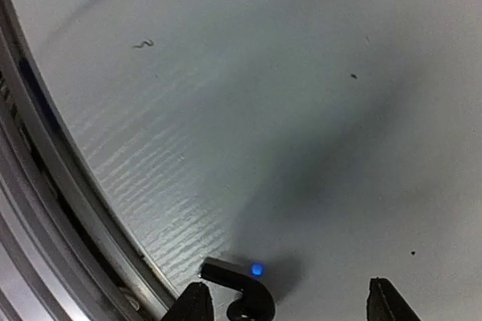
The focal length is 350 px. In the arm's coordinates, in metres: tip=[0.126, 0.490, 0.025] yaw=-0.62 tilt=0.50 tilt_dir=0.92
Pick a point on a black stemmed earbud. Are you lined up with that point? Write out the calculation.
Black stemmed earbud: pixel (241, 293)
Going straight down, the gripper lands at: (288, 270)
Error right in the picture ≈ -0.017 m
Error up in the picture ≈ -0.010 m
Picture right, in the arm's axes = (cos(yaw), sin(yaw)) = (cos(-0.62), sin(-0.62)) = (0.814, -0.581)
Picture up, in the arm's axes = (-sin(yaw), cos(yaw)) = (0.581, 0.814)
Move = error right × picture right + error up × picture up = -0.017 × (0.814, -0.581) + (-0.010) × (0.581, 0.814) = (-0.020, 0.002) m
Goal = tip + move = (0.126, 0.490) + (-0.020, 0.002) = (0.106, 0.492) m
Length of the move = √((-0.020)² + 0.002²) = 0.02010 m
Lined up (within 0.02 m)? 0.02010 ≥ 0.02, so no
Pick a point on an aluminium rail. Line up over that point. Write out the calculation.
Aluminium rail: pixel (17, 185)
Going straight down, the gripper lands at: (288, 270)
Error right in the picture ≈ -0.113 m
Error up in the picture ≈ 0.030 m
Picture right, in the arm's axes = (cos(yaw), sin(yaw)) = (cos(-0.62), sin(-0.62)) = (0.814, -0.581)
Picture up, in the arm's axes = (-sin(yaw), cos(yaw)) = (0.581, 0.814)
Move = error right × picture right + error up × picture up = -0.113 × (0.814, -0.581) + 0.030 × (0.581, 0.814) = (-0.075, 0.090) m
Goal = tip + move = (0.126, 0.490) + (-0.075, 0.090) = (0.051, 0.580) m
Length of the move = √((-0.075)² + 0.090²) = 0.117 m
Lined up before moving (within 0.02 m)? 0.117 ≥ 0.02, so no
